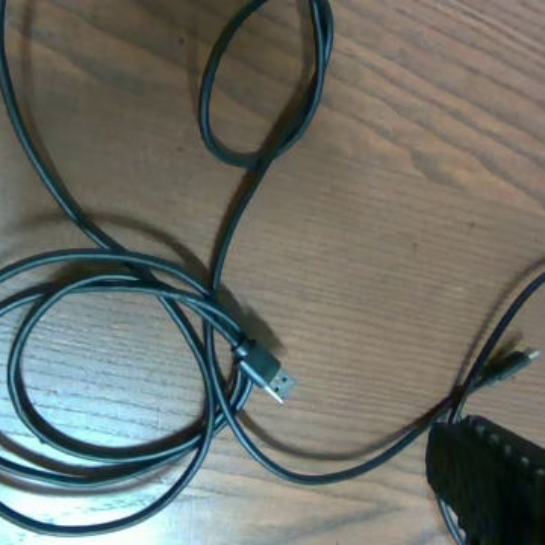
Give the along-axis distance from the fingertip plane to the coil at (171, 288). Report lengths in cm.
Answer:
About 12.5 centimetres, forward only.
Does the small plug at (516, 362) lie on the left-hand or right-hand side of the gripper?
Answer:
For the small plug at (516, 362), it's right.
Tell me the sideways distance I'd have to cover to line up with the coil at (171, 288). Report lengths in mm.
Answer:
Looks like 15 millimetres to the left.
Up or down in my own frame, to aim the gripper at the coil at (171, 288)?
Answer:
It's down in the gripper's frame.
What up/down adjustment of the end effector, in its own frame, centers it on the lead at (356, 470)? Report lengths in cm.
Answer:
It's 13.9 centimetres down.
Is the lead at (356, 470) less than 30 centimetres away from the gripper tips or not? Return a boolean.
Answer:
true
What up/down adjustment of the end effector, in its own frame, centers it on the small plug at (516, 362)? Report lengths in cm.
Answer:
The gripper should go 10.1 centimetres down.
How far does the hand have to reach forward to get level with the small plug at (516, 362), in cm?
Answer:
16.3 centimetres forward.
